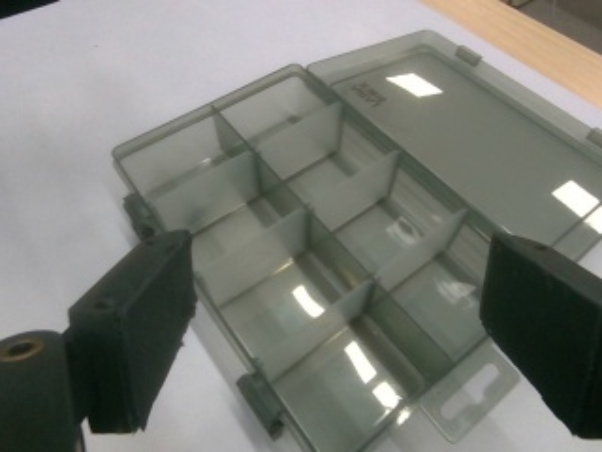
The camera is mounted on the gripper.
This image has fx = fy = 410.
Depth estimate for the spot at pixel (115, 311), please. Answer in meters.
0.063 meters
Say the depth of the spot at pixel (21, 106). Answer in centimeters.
30.5 centimeters
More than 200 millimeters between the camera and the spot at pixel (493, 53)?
yes
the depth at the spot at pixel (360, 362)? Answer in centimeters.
20.3 centimeters
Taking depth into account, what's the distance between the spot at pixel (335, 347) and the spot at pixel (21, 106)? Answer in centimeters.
29.1 centimeters
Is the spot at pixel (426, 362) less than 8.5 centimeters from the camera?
no
